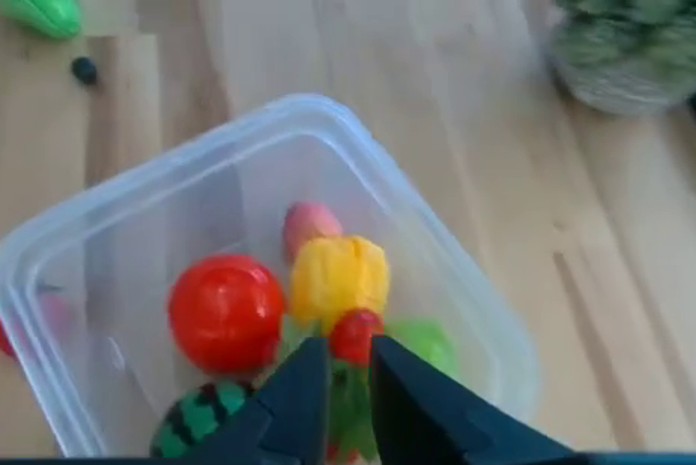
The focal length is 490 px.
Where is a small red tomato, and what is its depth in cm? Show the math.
Location: (227, 298)
Endpoints: (226, 255), (226, 372)
Apparent size = 372 - 255 = 117 px
Physical size ≈ 5.3 cm
Distance from the camera = focal length · physical size / apparent size = 490 · 5.3 / 117 = 22.2 cm
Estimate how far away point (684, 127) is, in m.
0.34
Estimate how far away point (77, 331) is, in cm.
24.7
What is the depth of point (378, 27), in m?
0.34
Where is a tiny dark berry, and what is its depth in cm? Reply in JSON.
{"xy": [83, 66], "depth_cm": 29.4}
